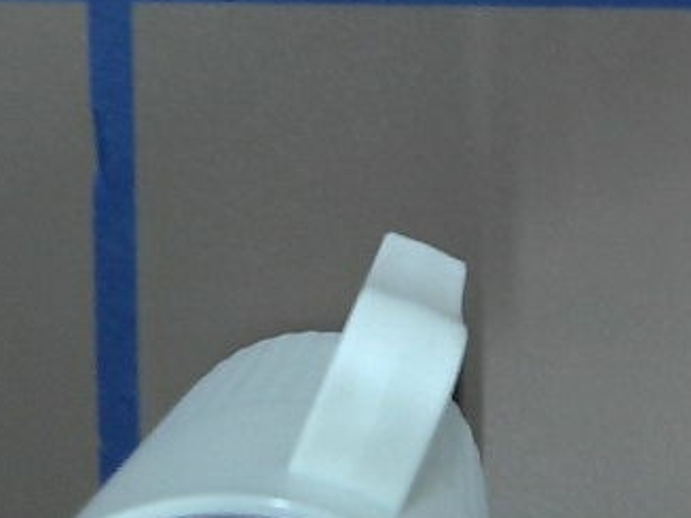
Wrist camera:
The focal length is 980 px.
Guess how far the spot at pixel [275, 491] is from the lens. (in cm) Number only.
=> 13.6
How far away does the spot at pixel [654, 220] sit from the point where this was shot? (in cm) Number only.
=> 22.3
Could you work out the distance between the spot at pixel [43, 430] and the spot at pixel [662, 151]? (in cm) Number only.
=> 16.0
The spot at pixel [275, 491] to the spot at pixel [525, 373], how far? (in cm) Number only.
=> 11.0
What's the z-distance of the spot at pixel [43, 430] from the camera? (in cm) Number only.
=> 24.1
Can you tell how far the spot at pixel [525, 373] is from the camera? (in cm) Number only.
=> 23.2
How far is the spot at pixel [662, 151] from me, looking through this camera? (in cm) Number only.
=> 22.0
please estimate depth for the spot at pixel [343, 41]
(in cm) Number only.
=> 21.9
